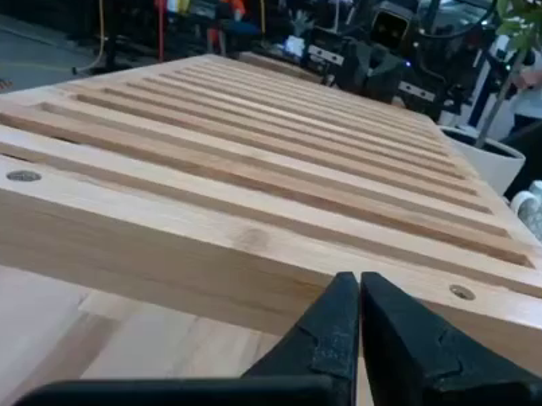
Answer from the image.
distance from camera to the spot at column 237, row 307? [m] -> ~0.141 m
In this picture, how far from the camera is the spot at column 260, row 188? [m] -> ~0.185 m
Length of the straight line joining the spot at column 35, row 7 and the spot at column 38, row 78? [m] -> ~1.837 m
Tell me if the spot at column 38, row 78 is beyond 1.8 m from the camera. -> yes
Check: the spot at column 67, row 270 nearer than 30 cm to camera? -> yes
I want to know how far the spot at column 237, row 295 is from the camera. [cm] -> ~13.9 cm
